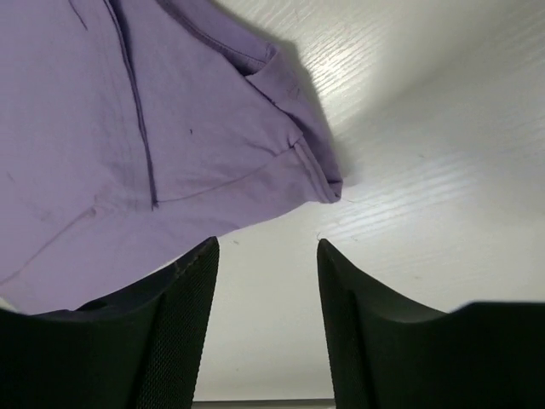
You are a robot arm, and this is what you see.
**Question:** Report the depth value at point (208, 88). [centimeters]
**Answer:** 21.5

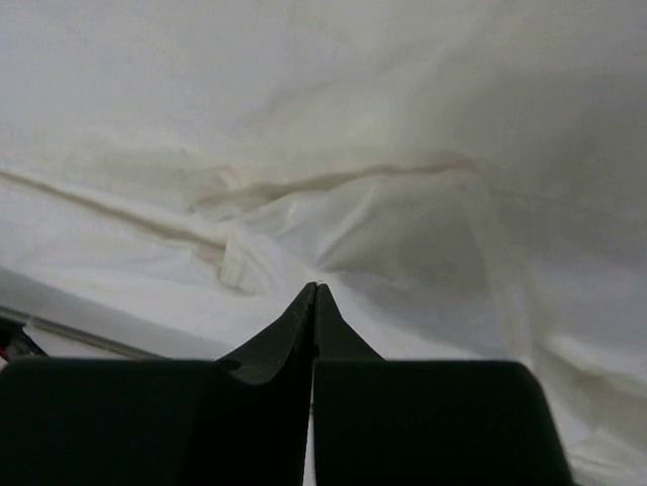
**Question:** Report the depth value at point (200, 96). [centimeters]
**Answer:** 13.5

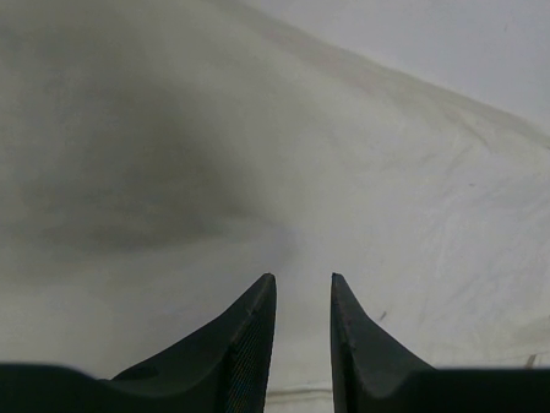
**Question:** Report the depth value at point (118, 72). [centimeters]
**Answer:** 13.0

